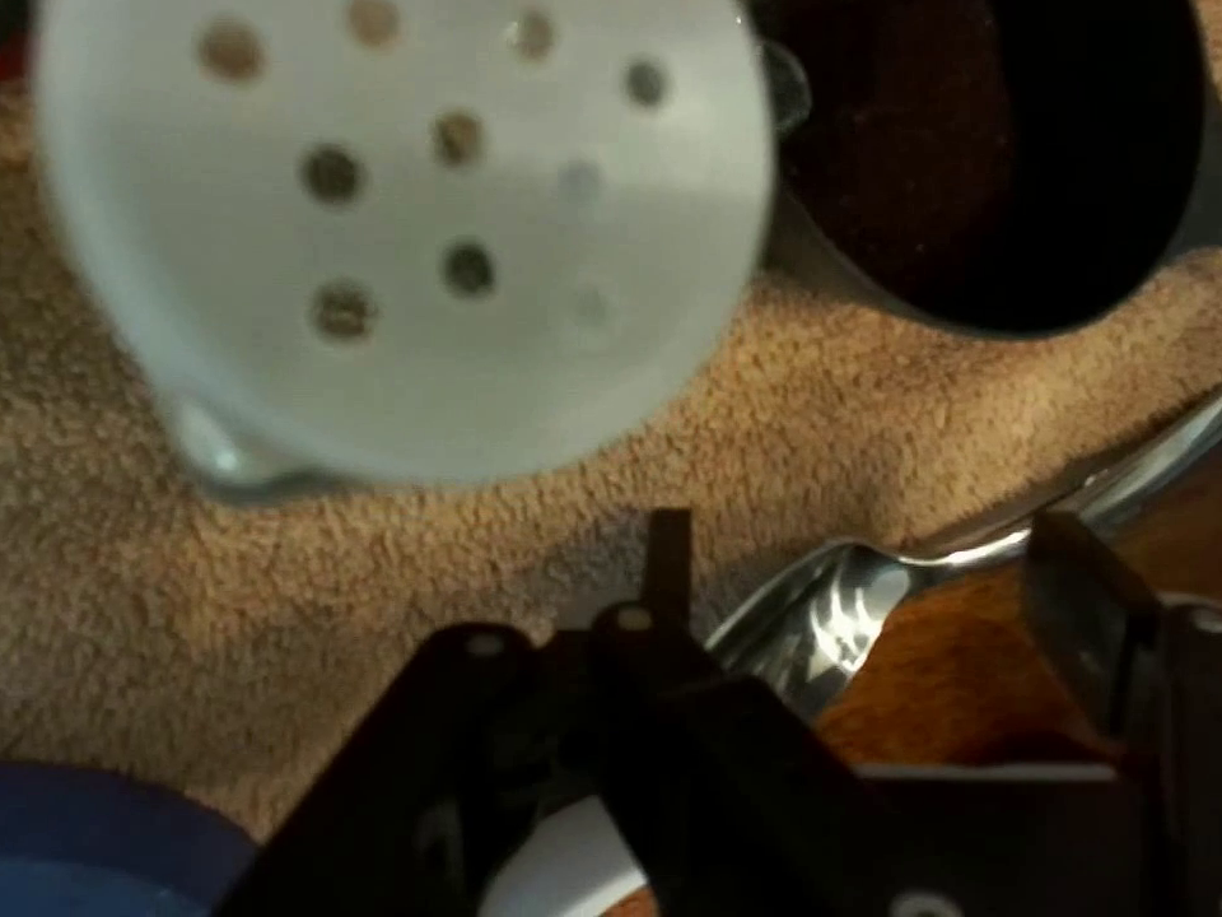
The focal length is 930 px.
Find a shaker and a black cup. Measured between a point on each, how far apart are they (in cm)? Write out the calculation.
Shaker: at (413, 382), depth ~ 5.3 cm
Black cup: at (1088, 192), depth ~ 17.8 cm
Difference in the image plane ~ 10.4 cm
Depth difference = 17.8 - 5.3 = 12.5 cm
Straight-line distance = sqrt(difference in the image plane**2 + depth difference**2) = sqrt(10.4**2 + 12.5**2) = 16.3 cm
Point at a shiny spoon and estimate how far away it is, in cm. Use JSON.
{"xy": [845, 605], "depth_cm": 18.7}
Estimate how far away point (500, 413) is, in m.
0.055
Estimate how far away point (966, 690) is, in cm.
21.9
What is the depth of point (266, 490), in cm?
7.3
